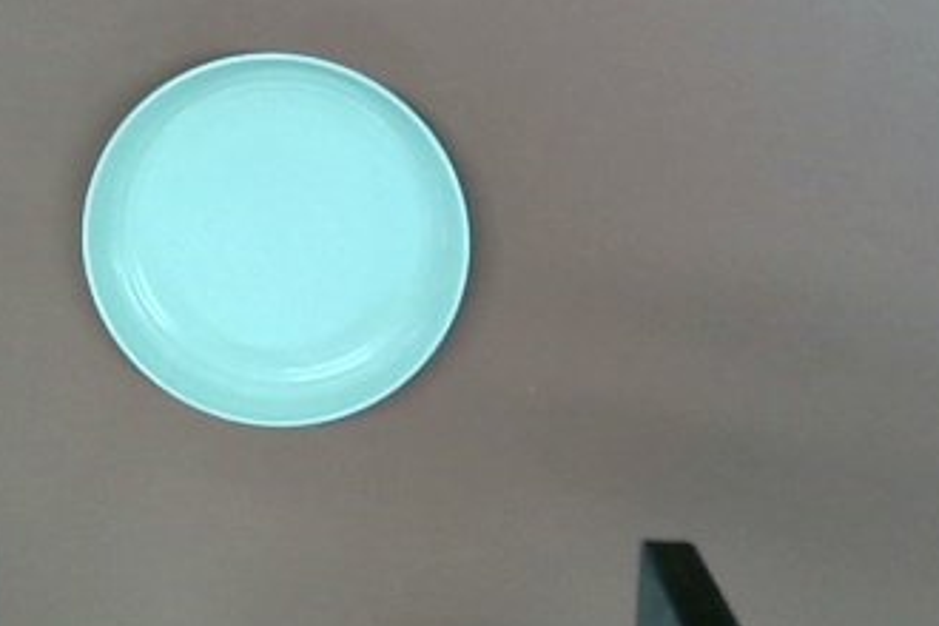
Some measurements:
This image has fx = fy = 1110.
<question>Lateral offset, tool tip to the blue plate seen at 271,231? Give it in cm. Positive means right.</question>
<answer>-5.1</answer>
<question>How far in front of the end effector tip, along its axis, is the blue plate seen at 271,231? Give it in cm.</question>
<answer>42.0</answer>
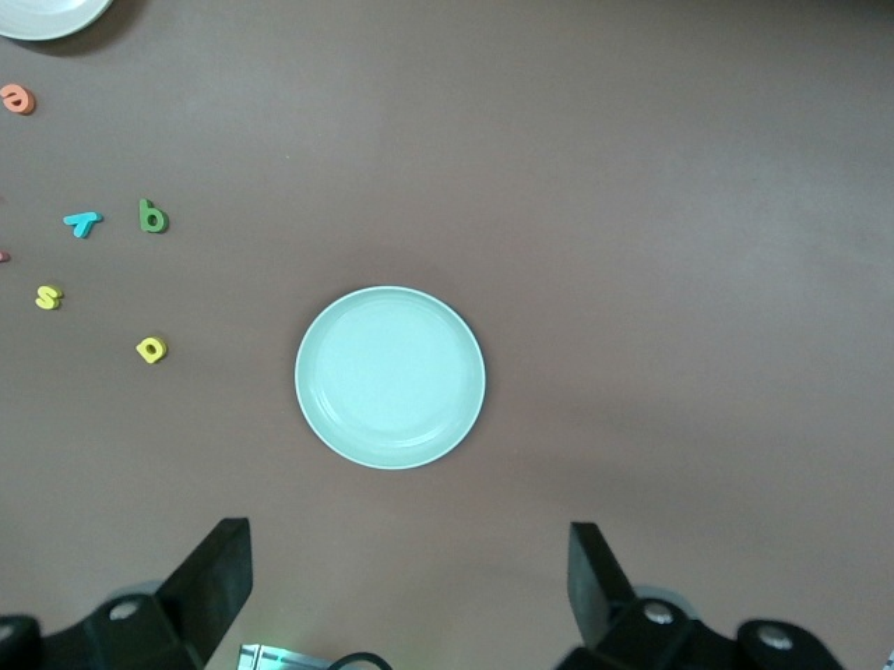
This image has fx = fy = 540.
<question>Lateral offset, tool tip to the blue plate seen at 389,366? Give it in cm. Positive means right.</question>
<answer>-5.1</answer>
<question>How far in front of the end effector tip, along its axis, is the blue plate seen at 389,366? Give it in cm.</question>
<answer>41.8</answer>
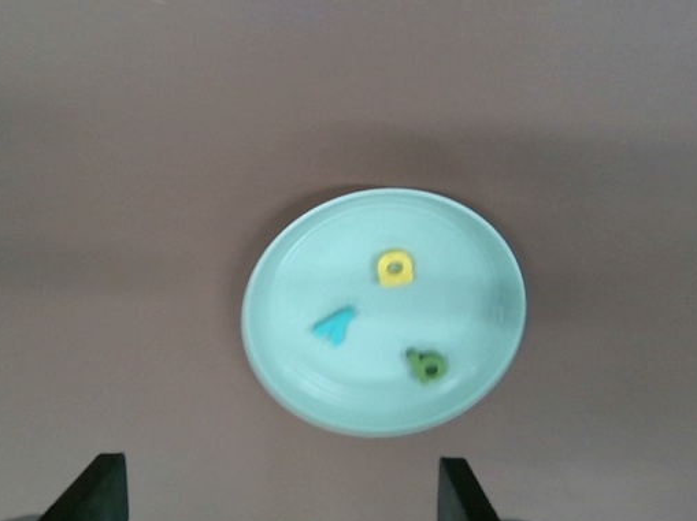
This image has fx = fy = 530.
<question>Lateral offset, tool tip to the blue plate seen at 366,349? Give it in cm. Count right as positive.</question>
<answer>4.7</answer>
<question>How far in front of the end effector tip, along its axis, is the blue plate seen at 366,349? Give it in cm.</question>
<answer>24.2</answer>
